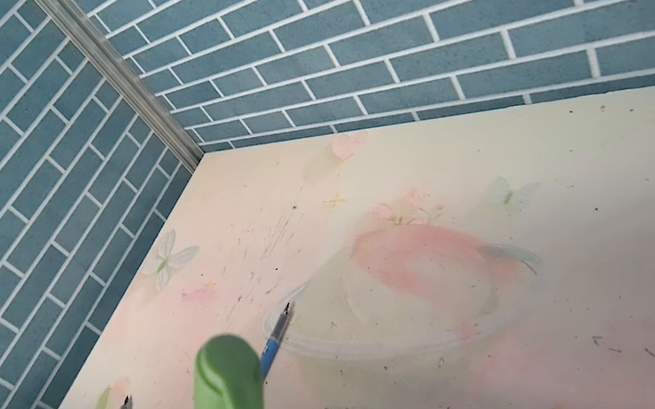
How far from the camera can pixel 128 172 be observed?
78.5 cm

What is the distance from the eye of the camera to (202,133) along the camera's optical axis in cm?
84.0

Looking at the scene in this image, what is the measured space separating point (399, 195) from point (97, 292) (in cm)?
50.4

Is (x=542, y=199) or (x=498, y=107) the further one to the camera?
(x=498, y=107)

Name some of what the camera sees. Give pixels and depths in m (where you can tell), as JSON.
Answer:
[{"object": "clear shallow dish", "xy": [379, 348]}, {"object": "green pen cap", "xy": [229, 404], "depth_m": 0.079}]

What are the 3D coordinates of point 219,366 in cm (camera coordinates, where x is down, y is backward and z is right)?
(2.6, -8.1, -1.9)

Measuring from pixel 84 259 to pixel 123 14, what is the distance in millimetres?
366

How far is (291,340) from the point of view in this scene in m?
0.514

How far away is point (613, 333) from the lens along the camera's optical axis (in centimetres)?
39.5

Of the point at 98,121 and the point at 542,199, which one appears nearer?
the point at 542,199

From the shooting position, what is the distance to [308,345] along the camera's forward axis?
1.647 feet

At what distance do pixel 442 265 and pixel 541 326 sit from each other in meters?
0.098

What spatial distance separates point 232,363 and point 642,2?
0.500 meters

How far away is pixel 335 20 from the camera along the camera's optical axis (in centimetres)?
56.1

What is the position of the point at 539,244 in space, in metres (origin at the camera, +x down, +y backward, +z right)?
(0.031, -0.461, 0.173)

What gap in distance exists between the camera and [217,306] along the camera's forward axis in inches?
23.56

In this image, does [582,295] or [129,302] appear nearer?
[582,295]

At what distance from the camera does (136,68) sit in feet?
2.478
